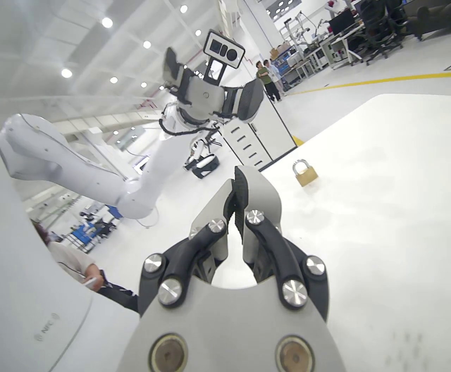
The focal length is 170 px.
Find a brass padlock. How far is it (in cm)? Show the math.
Pixel: (307, 174)
Edge pixels: (296, 176), (311, 166)
Apparent size = sqrt((311 - 296)^2 + (176 - 166)^2) = 18 px
Actual size ≈ 4.1 cm
Distance from the camera = focal length * actual size / apparent size = 170 * 4.1 / 18 = 38.7 cm
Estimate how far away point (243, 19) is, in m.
4.930
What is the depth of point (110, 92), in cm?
444.7
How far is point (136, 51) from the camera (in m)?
3.918
